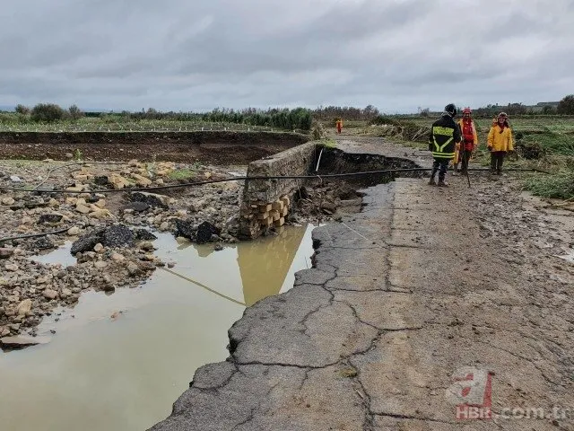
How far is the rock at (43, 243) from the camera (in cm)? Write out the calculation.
Endpoints: (33, 246), (53, 242)
Physical span ≈ 31.1 cm
Span in the image = √((53 - 33)² + (246 - 242)²) = 20 px
Focal length ≈ 450 px
Distance = focal length × physical span / span in the image = 450 × 31.1 / 20 = 699.8 cm
